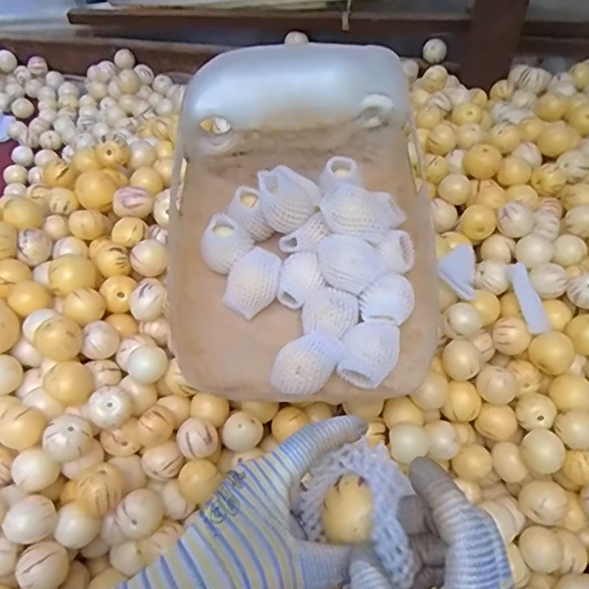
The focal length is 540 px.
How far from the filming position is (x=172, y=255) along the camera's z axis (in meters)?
0.723

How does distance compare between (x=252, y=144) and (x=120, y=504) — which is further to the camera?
(x=252, y=144)

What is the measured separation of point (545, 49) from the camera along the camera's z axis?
49.37 inches

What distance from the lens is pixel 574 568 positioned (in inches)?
28.21

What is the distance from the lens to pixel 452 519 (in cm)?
25.2

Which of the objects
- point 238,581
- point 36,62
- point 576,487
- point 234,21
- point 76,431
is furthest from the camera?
point 36,62

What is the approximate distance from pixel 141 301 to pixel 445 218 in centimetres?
53.1

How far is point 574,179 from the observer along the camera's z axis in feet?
2.986

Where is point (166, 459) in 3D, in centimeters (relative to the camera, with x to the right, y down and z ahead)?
(-17.0, 22.1, 71.8)

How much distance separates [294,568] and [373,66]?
65.0 cm

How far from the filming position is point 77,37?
1578mm

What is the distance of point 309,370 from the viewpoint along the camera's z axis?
0.659 meters

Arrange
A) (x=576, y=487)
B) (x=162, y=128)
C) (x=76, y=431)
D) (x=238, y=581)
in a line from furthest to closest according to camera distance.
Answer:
(x=162, y=128) → (x=576, y=487) → (x=76, y=431) → (x=238, y=581)

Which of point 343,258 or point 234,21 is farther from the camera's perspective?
point 234,21

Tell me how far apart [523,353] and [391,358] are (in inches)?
10.04

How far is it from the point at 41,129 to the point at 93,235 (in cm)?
76.0

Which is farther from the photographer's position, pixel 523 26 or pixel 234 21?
pixel 234 21

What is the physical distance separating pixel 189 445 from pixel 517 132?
0.757m

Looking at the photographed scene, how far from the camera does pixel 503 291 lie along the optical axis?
2.725 feet

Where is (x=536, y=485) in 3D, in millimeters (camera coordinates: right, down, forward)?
(329, 259, 732)

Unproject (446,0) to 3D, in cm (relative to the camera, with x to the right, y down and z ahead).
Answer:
(35.2, -68.1, 124.5)

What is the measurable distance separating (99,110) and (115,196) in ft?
2.410

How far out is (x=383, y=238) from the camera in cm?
74.6
